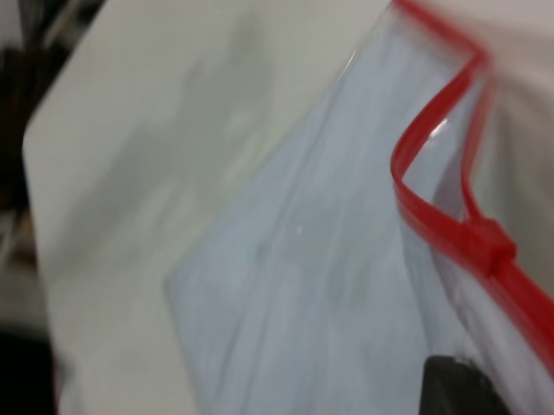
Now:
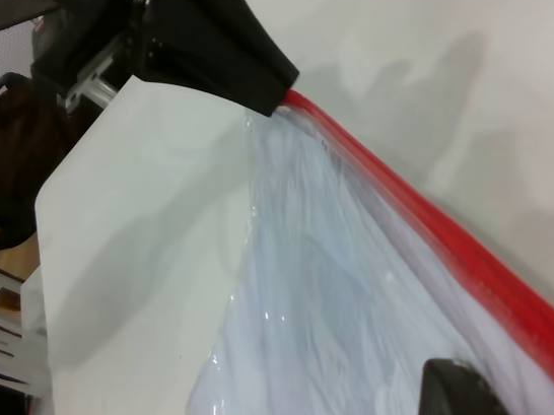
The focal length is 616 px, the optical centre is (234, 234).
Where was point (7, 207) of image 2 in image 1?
[18, 167]
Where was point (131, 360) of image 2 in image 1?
[116, 268]
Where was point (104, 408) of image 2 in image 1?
[93, 318]
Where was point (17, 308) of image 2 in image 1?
[37, 264]
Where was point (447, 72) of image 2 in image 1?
out of view
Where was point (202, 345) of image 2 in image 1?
[182, 239]
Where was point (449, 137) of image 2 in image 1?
out of view
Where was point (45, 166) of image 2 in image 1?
hidden
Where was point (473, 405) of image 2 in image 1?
on the gripper
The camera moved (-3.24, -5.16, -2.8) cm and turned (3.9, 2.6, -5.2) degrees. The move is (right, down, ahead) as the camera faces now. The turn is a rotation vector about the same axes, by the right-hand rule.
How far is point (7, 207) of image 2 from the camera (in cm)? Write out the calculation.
Same point in image 1: (18, 167)
Lens distortion: small
Without the rotation = (18, 167) rotated by (-3.9, -2.6, 5.2) degrees = (-7, 188)
Parallax in y = 188 - 207 = -19 px
Pixels from centre = 188 - 234 = -46 px
Depth = (focal length * move down - pixels from centre * move ahead) / parallax = (616 * (-5.16) - (-46) * (-2.8)) / (-19) = (-3178.56 - 128.8) / (-19) = -3307.36 / (-19) = 174.1 cm
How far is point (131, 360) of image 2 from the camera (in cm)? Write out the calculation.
Same point in image 1: (116, 268)
Lens distortion: small
Without the rotation = (116, 268) rotated by (-3.9, -2.6, 5.2) degrees = (81, 298)
Parallax in y = 298 - 360 = -62 px
Pixels from centre = 298 - 234 = 64 px
Depth = (focal length * move down - pixels from centre * move ahead) / parallax = (616 * (-5.16) - 64 * (-2.8)) / (-62) = (-3178.56 - (-179.2)) / (-62) = -2999.36 / (-62) = 48.4 cm
